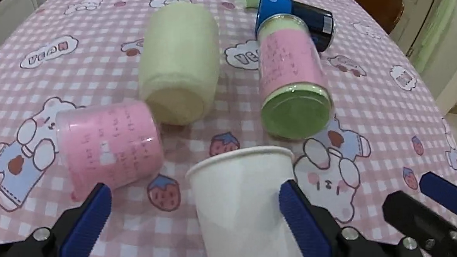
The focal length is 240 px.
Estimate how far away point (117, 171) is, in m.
0.150
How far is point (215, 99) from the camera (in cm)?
24.7
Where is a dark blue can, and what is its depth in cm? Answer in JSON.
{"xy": [310, 14], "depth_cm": 27.1}
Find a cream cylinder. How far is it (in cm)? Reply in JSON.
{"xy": [178, 63], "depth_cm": 18.0}
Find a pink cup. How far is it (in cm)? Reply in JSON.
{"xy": [111, 146], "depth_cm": 14.6}
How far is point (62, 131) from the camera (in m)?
0.139
